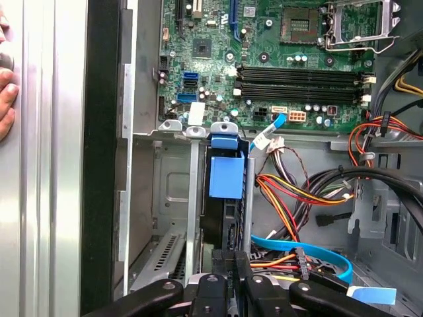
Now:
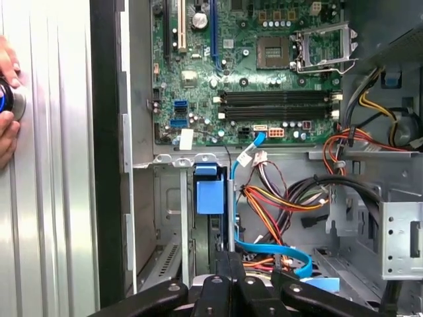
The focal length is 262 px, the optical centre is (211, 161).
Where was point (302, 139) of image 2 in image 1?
[325, 126]
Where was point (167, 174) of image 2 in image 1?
[169, 156]
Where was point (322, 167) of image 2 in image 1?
[345, 159]
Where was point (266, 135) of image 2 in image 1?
[286, 117]
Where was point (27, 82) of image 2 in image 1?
[16, 41]
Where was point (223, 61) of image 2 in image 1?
[243, 30]
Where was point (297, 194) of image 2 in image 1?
[318, 186]
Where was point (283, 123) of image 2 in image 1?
[306, 106]
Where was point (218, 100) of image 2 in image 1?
[234, 73]
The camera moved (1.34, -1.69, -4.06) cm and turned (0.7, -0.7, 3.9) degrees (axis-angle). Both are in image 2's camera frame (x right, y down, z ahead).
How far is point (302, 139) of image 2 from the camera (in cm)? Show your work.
Same point in image 1: (325, 126)
Lens distortion: small
With the camera's turn undone = (325, 126) rotated by (-0.7, 0.7, -3.9) degrees = (326, 121)
Disparity in x = 326 - 302 = 24 px
Pixels from centre = 326 - 211 = 115 px
Depth = (focal length × move right - pixels from centre × move ahead) / disparity = (262 × 1.34 - 115 × (-4.06)) / 24 = (351.08 - (-466.9)) / 24 = 817.98 / 24 = 34.1 cm
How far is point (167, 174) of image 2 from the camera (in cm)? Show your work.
Same point in image 1: (169, 156)
Lens distortion: small
With the camera's turn undone = (169, 156) rotated by (-0.7, 0.7, -3.9) degrees = (172, 162)
Disparity in y = 162 - 174 = -12 px
Pixels from centre = 162 - 161 = 1 px
Depth = (focal length × move down - pixels from centre × move ahead) / disparity = (262 × (-1.69) - 1 × (-4.06)) / (-12) = (-442.78 - (-4.06)) / (-12) = -438.72 / (-12) = 36.6 cm
